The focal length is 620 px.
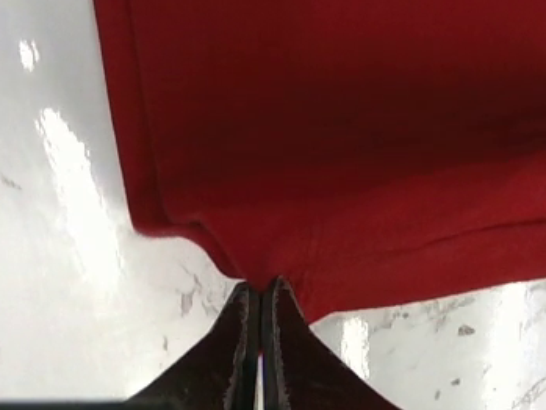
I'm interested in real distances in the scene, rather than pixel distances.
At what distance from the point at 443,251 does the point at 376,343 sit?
0.065 metres

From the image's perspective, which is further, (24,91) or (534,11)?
(534,11)

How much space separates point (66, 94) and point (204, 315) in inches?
4.19

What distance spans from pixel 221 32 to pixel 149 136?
44 millimetres

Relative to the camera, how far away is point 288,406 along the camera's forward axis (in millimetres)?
75

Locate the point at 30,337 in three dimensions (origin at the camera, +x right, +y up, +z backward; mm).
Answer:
(-95, -52, -238)

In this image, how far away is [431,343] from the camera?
0.301m

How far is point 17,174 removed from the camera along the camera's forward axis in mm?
209

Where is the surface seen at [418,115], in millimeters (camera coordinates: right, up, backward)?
(56, 35, -238)

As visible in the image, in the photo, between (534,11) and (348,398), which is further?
(534,11)

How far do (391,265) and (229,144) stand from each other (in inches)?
3.20

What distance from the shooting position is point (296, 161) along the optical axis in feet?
0.741

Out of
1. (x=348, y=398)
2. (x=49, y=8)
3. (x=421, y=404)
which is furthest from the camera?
(x=421, y=404)

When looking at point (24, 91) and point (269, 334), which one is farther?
point (24, 91)

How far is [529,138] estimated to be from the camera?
248mm

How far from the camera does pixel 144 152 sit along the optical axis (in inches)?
8.52

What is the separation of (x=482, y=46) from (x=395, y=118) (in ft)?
0.143

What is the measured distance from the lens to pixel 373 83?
0.751 ft

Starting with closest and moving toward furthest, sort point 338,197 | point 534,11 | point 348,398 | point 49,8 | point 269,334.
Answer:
point 348,398 → point 269,334 → point 49,8 → point 338,197 → point 534,11

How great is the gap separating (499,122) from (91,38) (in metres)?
0.159

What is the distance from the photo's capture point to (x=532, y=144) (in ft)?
0.808

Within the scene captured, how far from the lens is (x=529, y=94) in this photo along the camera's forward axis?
249 mm

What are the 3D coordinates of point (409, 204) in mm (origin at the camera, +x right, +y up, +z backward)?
(50, 0, -226)
